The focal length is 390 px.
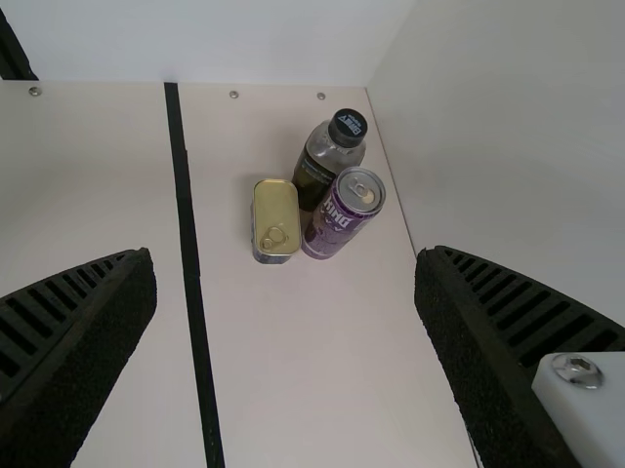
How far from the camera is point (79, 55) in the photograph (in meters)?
0.48

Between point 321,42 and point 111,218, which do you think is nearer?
point 111,218

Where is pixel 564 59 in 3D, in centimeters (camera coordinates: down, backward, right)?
(-15.1, -33.0, 21.9)

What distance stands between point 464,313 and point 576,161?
0.33 m

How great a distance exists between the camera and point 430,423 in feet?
1.56

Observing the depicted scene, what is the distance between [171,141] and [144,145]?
3.5 cm

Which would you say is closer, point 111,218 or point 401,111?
point 111,218

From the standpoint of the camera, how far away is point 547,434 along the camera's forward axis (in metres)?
0.06

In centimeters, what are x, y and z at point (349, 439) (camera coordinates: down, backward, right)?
(23.9, -44.2, 4.2)

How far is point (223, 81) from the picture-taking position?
0.57 meters

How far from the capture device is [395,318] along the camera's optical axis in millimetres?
515

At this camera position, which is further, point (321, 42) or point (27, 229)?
point (321, 42)

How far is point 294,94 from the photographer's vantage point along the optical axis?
60.8 centimetres

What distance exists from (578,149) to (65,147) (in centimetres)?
56.1

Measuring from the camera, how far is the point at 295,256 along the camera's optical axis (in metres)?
0.51

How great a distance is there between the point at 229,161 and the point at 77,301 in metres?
0.47

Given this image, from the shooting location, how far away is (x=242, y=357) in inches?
17.49

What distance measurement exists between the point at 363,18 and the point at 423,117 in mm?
159

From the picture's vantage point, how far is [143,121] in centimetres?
51.9

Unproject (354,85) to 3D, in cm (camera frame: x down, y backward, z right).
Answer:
(-25.0, -64.4, 7.0)

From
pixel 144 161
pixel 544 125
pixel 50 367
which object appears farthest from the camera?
pixel 144 161

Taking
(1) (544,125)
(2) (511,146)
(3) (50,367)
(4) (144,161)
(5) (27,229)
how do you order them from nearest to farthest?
(3) (50,367) → (1) (544,125) → (2) (511,146) → (5) (27,229) → (4) (144,161)

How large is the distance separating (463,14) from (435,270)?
17.48 inches
